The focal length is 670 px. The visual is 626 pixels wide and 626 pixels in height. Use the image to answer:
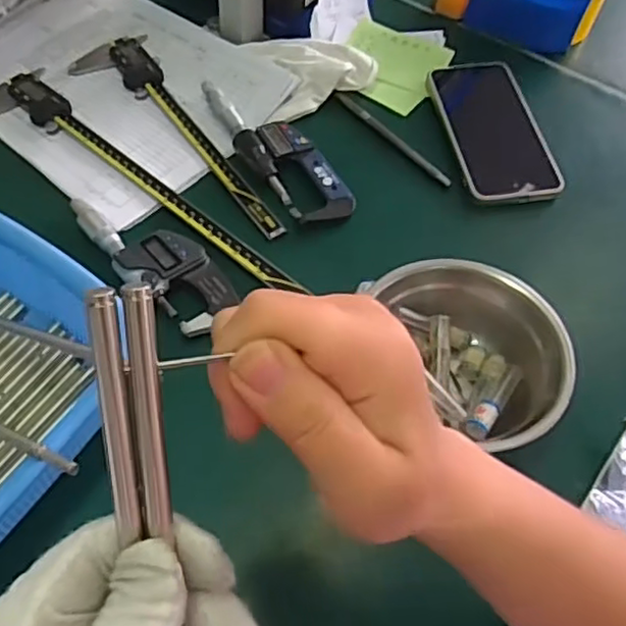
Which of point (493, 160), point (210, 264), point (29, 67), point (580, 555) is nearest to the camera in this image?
point (580, 555)

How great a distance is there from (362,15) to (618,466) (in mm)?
547

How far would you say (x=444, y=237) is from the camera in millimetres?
516

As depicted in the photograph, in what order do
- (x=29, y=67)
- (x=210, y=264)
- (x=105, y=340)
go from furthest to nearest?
(x=29, y=67)
(x=210, y=264)
(x=105, y=340)

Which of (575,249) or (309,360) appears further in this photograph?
(575,249)

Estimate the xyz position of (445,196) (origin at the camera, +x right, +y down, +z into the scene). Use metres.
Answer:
(0.102, -0.093, 0.537)

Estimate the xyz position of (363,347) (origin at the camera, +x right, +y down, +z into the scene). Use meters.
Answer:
(0.013, 0.009, 0.190)

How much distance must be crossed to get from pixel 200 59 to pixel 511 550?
500 millimetres

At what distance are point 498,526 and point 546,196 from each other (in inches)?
14.03

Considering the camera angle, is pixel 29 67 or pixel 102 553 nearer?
pixel 102 553

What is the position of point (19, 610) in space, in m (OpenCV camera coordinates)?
(-0.080, 0.081, 0.180)

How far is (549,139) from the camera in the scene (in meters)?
0.56

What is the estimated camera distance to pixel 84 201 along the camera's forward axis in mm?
513

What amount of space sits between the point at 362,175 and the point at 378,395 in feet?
1.23

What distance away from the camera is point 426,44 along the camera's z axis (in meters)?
0.61

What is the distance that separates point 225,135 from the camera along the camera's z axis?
55.0 centimetres

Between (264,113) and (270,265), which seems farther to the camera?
(264,113)

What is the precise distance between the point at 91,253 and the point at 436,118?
1.018ft

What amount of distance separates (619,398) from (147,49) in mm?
487

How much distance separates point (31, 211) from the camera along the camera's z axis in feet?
1.73

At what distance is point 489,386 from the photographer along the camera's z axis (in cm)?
43.9

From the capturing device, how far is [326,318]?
188mm

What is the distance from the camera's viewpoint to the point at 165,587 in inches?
7.26
